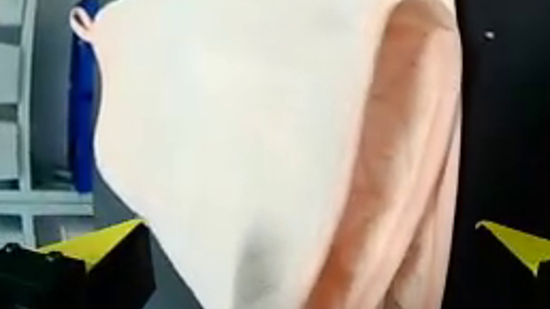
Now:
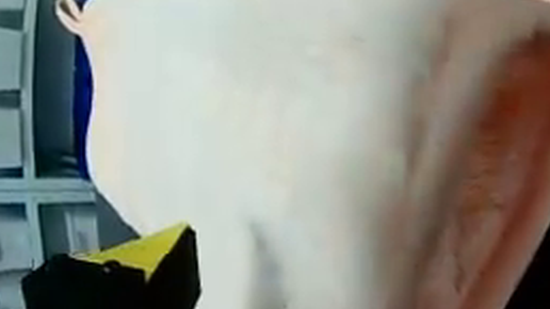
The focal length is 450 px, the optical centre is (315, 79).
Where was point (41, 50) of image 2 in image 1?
[38, 66]
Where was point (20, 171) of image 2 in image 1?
[16, 183]
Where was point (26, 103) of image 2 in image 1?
[23, 117]
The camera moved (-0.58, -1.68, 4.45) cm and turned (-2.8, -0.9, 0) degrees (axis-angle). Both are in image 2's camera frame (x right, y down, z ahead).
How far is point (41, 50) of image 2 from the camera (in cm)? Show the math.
In image 1: (38, 66)
Lens distortion: too large to triangulate
Depth by eye ≈ 202.5 cm
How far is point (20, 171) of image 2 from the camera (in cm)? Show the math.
In image 1: (16, 183)
Lens distortion: too large to triangulate
Depth by eye ≈ 167.6 cm
